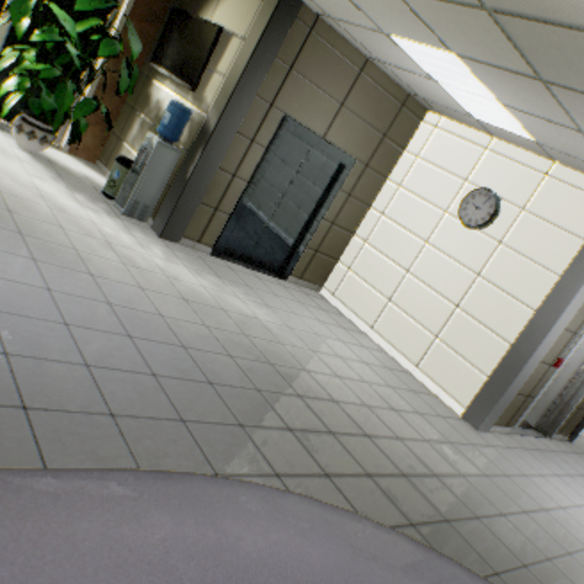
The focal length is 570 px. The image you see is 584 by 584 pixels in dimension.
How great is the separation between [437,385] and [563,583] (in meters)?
3.32

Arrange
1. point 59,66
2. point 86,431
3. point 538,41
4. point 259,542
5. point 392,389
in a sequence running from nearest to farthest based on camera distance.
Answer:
point 259,542 → point 86,431 → point 538,41 → point 392,389 → point 59,66

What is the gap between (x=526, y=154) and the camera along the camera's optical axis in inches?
294

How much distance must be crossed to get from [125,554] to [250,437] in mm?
3137

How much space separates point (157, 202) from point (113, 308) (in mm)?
3231

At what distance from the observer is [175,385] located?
13.2 feet

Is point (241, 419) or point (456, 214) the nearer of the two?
point (241, 419)

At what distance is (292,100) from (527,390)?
4.82 m

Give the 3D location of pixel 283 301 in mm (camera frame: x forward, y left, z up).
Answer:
(7710, 101, -145)

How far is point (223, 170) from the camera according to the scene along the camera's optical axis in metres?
7.34

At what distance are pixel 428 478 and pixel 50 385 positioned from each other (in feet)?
10.6

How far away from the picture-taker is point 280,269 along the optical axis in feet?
29.0

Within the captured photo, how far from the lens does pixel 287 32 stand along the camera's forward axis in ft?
22.5

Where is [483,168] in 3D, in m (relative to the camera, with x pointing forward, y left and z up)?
(7.85, -2.64, 1.69)

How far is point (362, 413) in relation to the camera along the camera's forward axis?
546 centimetres

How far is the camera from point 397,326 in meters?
8.22

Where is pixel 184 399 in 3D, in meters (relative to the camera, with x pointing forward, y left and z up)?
(3.92, 0.74, -0.75)

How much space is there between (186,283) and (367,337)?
10.7 ft

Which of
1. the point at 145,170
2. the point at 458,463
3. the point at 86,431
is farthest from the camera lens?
the point at 145,170

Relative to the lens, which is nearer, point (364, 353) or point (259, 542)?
point (259, 542)

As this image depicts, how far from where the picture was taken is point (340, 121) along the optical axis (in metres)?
7.96

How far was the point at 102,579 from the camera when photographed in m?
0.79

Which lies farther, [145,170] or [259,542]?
[145,170]
